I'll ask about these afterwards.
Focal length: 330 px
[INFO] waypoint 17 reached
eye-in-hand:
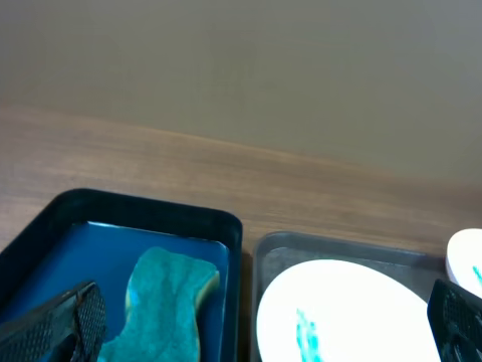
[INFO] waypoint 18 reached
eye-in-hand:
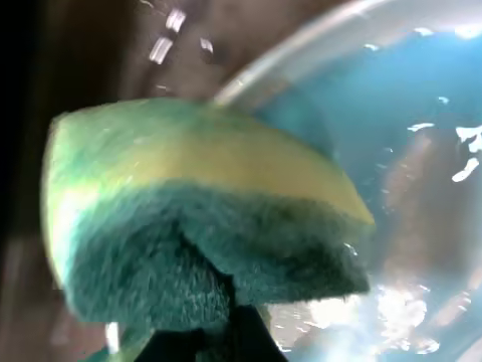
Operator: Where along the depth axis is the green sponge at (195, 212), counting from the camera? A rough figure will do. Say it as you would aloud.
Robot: Seven centimetres.
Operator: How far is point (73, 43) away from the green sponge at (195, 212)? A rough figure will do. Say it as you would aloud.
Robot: Five centimetres.
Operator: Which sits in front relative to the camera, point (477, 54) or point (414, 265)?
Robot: Point (477, 54).
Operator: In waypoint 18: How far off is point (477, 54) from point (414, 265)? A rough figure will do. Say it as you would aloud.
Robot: Six centimetres.
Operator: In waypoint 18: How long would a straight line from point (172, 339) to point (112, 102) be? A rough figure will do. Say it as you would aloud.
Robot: Six centimetres.
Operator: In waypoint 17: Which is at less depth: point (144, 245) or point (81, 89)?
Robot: Point (144, 245).
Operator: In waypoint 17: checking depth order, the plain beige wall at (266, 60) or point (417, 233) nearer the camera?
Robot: Point (417, 233).
